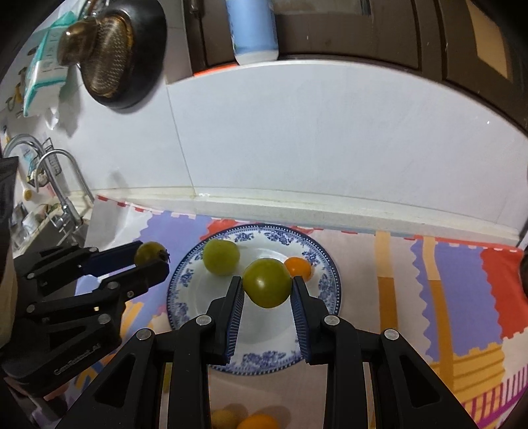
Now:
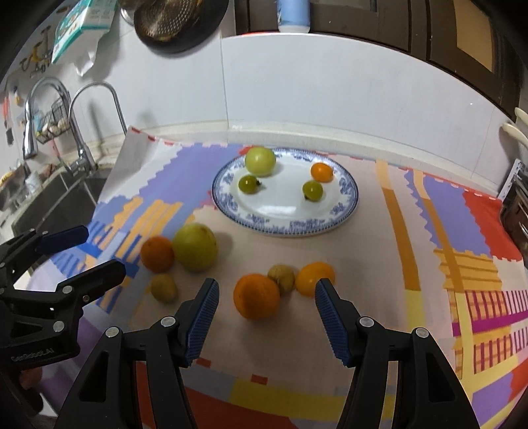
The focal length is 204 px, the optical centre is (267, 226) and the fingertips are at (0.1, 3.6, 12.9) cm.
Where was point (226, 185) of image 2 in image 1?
[183, 289]
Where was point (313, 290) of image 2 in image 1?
out of view
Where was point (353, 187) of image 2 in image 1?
[335, 292]
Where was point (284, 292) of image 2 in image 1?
out of view
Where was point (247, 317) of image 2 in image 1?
out of view
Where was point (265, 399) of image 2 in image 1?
out of view
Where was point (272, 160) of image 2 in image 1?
[234, 256]
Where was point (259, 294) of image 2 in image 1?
out of view
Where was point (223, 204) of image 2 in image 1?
[176, 320]
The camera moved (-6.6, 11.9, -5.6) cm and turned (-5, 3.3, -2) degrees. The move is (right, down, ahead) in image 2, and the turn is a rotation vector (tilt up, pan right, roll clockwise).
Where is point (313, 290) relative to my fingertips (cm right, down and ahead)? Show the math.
In image 1: out of view, so can't triangulate
Estimated depth ≈ 17.1 cm
Right of the camera ≈ 4.1 cm
Down from the camera ≈ 5.6 cm
From the fingertips = (right, down, depth) - fingertips = (4.1, 5.6, 17.1) - (0.1, 3.6, 12.9) = (4.0, 2.0, 4.2) cm
Between the fingers? no
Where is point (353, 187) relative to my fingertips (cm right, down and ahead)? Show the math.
In image 1: (335, 292)
Lens distortion: too large to triangulate
Estimated depth ≈ 28.6 cm
Right of the camera ≈ 13.1 cm
Down from the camera ≈ -6.0 cm
From the fingertips = (right, down, depth) - fingertips = (13.1, -6.0, 28.6) - (0.1, 3.6, 12.9) = (13.0, -9.6, 15.7) cm
Between the fingers? no
